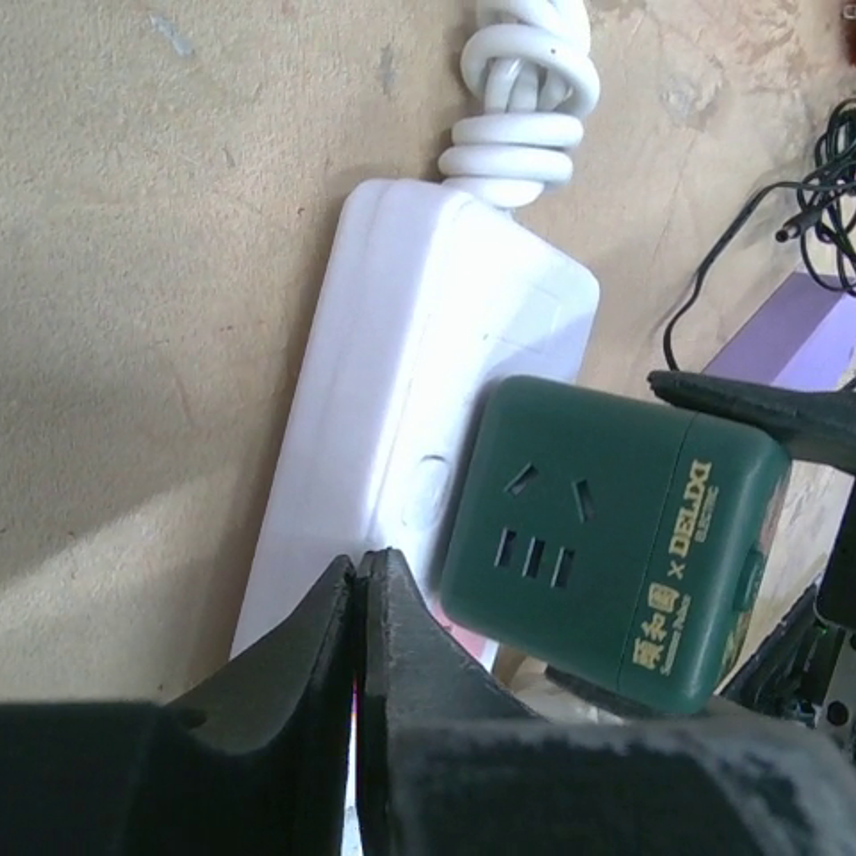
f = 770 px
Q1. Edge to edge, how wide is the green plug near <607, 535>?
(a) 96 millimeters
(b) 56 millimeters
A1. b

Q2. Estimate the distance that separates the green plug near <607, 535> and the socket near <411, 359>.
(a) 82 millimeters
(b) 30 millimeters
(c) 50 millimeters
A2. c

Q3. How far away from the viewer does the green plug near <607, 535> sit?
(a) 145 millimeters
(b) 245 millimeters
(c) 86 millimeters
(d) 51 millimeters
A3. a

